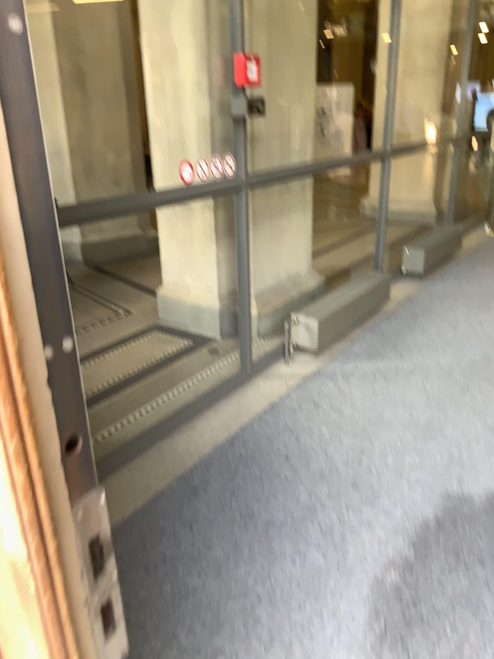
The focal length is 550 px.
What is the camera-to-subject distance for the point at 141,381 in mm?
3309

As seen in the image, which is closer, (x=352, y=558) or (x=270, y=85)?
(x=352, y=558)

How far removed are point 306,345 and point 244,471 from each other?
46.6 inches

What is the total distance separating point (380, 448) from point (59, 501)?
7.58 feet

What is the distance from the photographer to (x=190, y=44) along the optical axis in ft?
11.0

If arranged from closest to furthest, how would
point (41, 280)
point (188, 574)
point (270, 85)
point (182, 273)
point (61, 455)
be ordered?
1. point (41, 280)
2. point (61, 455)
3. point (188, 574)
4. point (270, 85)
5. point (182, 273)

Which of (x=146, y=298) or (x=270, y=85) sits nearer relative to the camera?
(x=270, y=85)

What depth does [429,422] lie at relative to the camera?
2.78m

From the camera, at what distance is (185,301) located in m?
3.99

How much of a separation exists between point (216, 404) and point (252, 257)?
1.21 meters

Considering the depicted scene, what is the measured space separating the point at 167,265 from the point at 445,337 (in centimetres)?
204

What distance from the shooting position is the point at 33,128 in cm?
40

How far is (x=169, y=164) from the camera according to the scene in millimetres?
3684

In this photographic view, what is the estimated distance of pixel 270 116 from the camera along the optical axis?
3.62m

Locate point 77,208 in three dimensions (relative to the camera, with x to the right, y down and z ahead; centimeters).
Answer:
(-65, -46, 209)

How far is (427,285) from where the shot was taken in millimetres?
4969

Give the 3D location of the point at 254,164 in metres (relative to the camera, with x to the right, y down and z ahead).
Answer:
(0.04, -1.05, 3.52)

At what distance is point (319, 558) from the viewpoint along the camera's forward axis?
1951mm

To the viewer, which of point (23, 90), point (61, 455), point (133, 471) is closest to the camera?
point (23, 90)

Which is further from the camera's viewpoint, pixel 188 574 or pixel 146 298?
pixel 146 298

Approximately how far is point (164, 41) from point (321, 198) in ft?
6.16

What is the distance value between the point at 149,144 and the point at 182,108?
0.43 meters

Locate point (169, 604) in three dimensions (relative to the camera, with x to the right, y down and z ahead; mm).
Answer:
(-255, 905, 1781)
